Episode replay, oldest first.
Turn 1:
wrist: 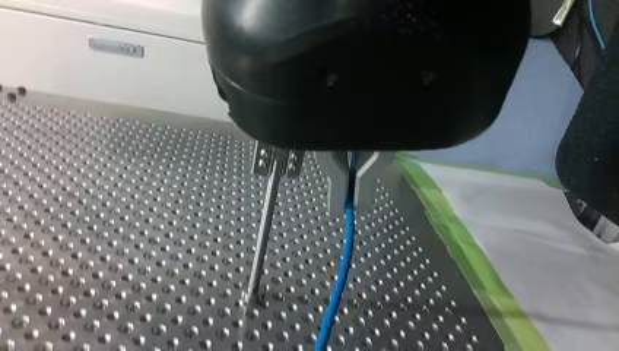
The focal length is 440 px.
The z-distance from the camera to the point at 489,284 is 418 millimeters.
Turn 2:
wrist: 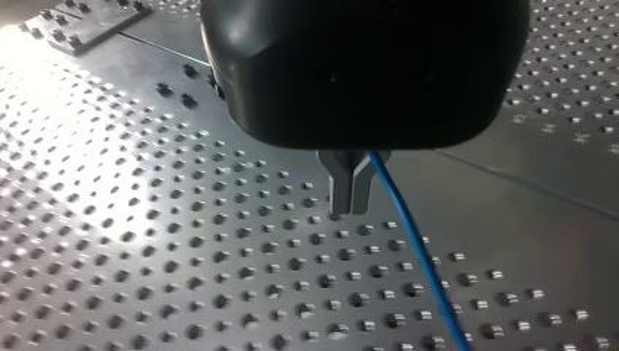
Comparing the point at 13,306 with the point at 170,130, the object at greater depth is the point at 170,130.
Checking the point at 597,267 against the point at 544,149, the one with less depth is the point at 597,267.
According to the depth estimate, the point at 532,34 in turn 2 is 367 millimeters from the camera.
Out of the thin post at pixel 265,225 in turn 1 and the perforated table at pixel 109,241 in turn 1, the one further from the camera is the perforated table.
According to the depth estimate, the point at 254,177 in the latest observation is 294 millimeters from the camera.
